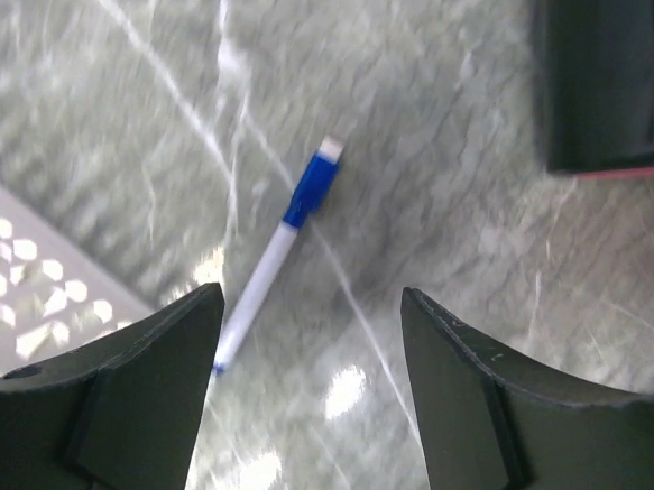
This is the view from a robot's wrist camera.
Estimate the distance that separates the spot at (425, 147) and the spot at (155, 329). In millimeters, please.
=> Approximately 142 mm.
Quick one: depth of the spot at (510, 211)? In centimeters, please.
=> Approximately 20.1 cm.
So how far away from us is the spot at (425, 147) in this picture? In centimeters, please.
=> Approximately 19.7 cm.
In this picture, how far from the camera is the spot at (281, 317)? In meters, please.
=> Approximately 0.198 m.
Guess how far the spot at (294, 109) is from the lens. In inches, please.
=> Approximately 7.6 in.
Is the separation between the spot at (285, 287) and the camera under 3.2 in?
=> No.
